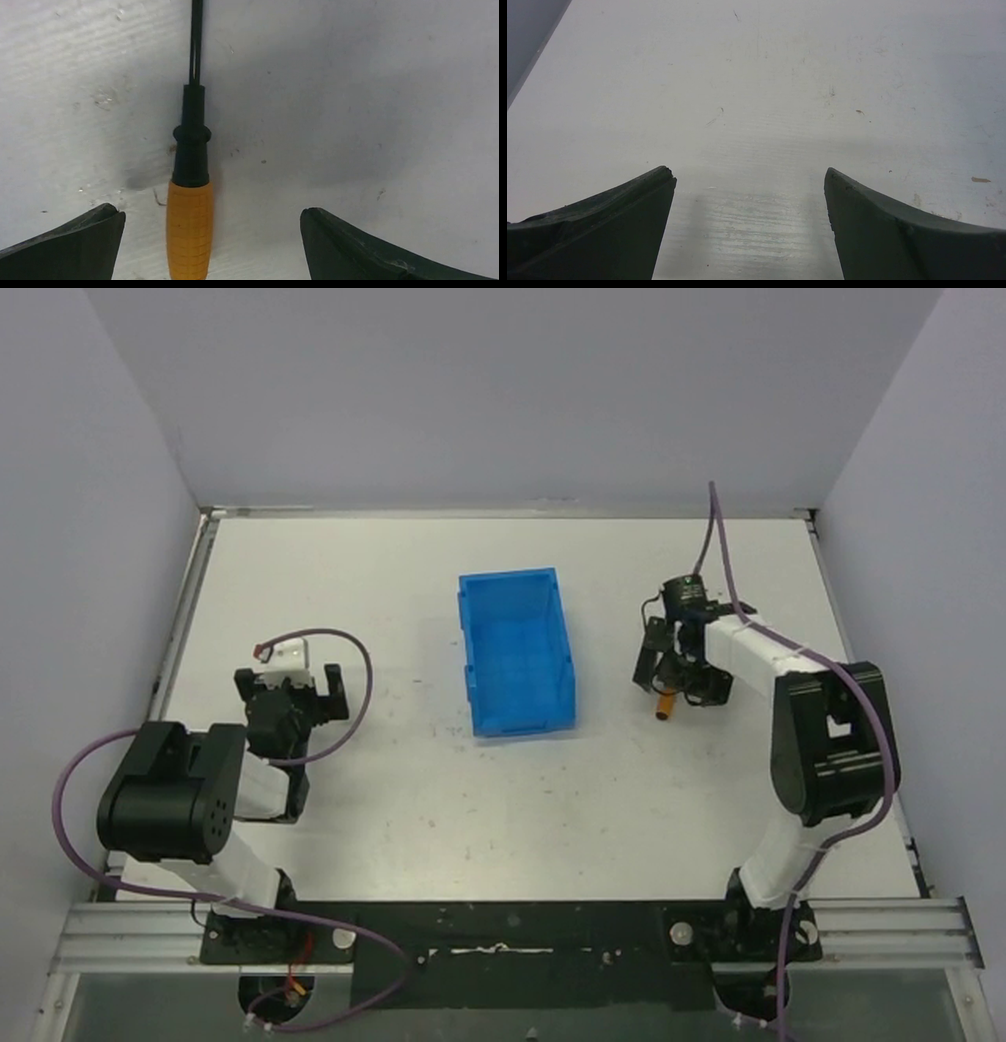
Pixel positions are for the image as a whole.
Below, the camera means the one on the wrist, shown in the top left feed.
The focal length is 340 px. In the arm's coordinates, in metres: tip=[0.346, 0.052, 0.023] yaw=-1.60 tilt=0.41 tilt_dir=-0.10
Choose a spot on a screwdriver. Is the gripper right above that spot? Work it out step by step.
Screwdriver: at (190, 230)
Going straight down, the gripper lands at: (209, 208)
Gap right in the image ≈ -0.009 m
Gap up in the image ≈ -0.008 m
Image right, in the arm's axes = (cos(yaw), sin(yaw)) = (cos(-1.60), sin(-1.60)) = (-0.029, -1.000)
Image up, in the arm's axes = (-sin(yaw), cos(yaw)) = (1.000, -0.029)
Move = gap right * image right + gap up * image up = -0.009 * (-0.029, -1.000) + (-0.008) * (1.000, -0.029) = (-0.008, 0.009) m
Target = tip + move = (0.346, 0.052) + (-0.008, 0.009) = (0.338, 0.061) m
Length of the move = sqrt((-0.008)^2 + 0.009^2) = 0.012 m
Lined up (within 0.02 m)? 0.012 < 0.02, so yes
